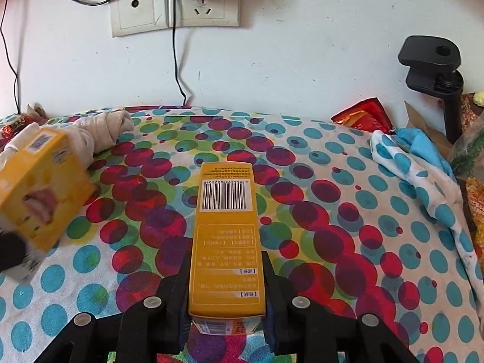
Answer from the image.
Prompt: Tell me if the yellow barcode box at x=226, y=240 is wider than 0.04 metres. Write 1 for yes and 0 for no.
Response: 0

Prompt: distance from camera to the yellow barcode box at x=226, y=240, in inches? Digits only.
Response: 3.7

